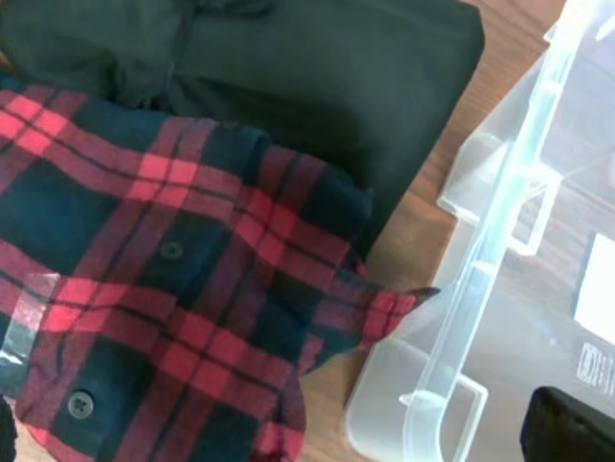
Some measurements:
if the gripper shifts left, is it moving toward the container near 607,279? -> No.
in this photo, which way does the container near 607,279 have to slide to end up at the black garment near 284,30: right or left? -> Left.
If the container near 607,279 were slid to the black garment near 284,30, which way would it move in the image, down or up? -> Up.
